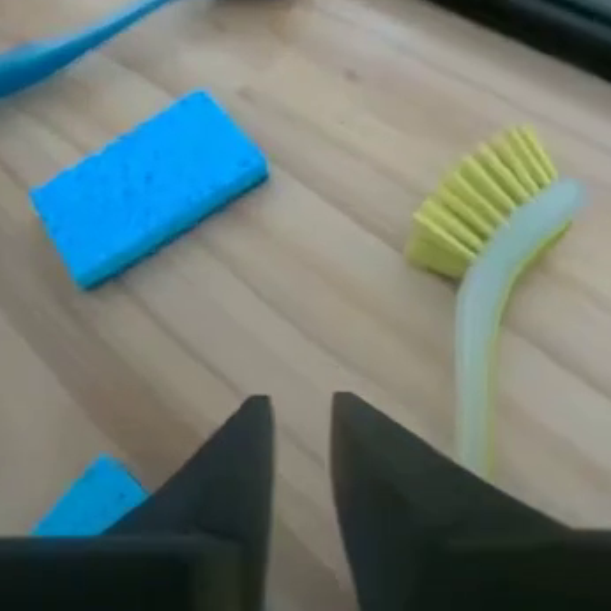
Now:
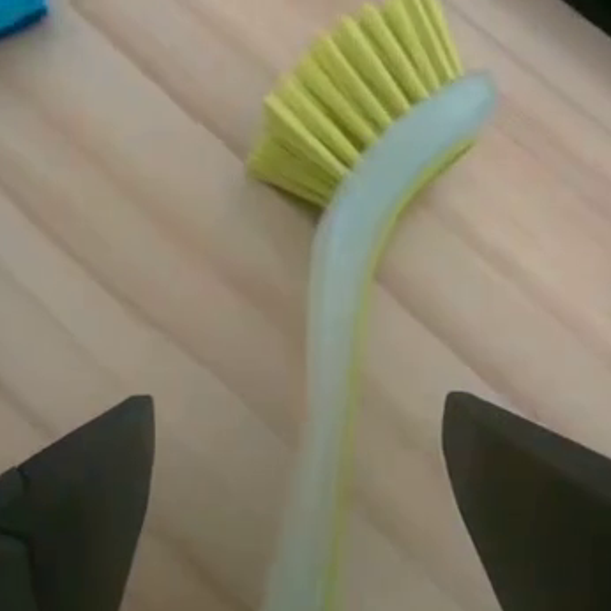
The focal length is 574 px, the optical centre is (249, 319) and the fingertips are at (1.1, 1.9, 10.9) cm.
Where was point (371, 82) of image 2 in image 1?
[487, 195]
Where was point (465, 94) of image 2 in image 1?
[560, 193]
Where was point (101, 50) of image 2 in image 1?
[304, 194]
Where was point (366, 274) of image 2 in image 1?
[495, 320]
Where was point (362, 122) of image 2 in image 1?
[483, 222]
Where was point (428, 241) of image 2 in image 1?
[545, 296]
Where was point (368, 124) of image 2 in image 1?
[486, 223]
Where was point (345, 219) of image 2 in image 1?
[476, 286]
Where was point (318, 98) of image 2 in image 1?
[451, 210]
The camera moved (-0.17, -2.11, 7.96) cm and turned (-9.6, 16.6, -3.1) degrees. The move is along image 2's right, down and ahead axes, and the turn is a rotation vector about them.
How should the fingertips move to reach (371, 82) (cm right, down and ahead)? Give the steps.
Same point in image 1: (487, 195)
Lens distortion: small
Without the rotation = (487, 195) rotated by (9.6, -16.6, 3.1) degrees = (324, 111)
Shift in x = 324 - 371 = -47 px
Pixels from centre = 324 - 249 = 75 px
Depth = (focal length * move right - pixels from centre * move ahead) / shift = (574 * (-0.17) - 75 * 7.96) / (-47) = (-97.58 - 597) / (-47) = -694.58 / (-47) = 14.8 cm
Right of the camera = (x - centre x) * depth / focal length = (371 - 249) * 14.8 / 574 = 3.1 cm
Down from the camera = (y - centre y) * depth / focal length = (82 - 319) * 14.8 / 574 = -6.1 cm
Offset = (right, down, depth) - fingertips = (3.1, -6.1, 14.8) - (1.1, 1.9, 10.9) = (2.0, -8.0, 3.9) cm
Between the fingers? no
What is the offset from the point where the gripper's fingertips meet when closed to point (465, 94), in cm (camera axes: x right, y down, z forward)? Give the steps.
Same point in image 1: (560, 193)
Lens distortion: small
Without the rotation = (560, 193) rotated by (9.6, -16.6, 3.1) degrees = (387, 119)
Shift in x = 387 - 465 = -78 px
Pixels from centre = 387 - 249 = 138 px
Depth = (focal length * move right - pixels from centre * move ahead) / shift = (574 * (-0.17) - 138 * 7.96) / (-78) = (-97.58 - 1098.48) / (-78) = -1196.06 / (-78) = 15.3 cm
Right of the camera = (x - centre x) * depth / focal length = (465 - 249) * 15.3 / 574 = 5.8 cm
Down from the camera = (y - centre y) * depth / focal length = (94 - 319) * 15.3 / 574 = -6.0 cm
Offset = (right, down, depth) - fingertips = (5.8, -6.0, 15.3) - (1.1, 1.9, 10.9) = (4.7, -7.9, 4.4) cm
Between the fingers? no
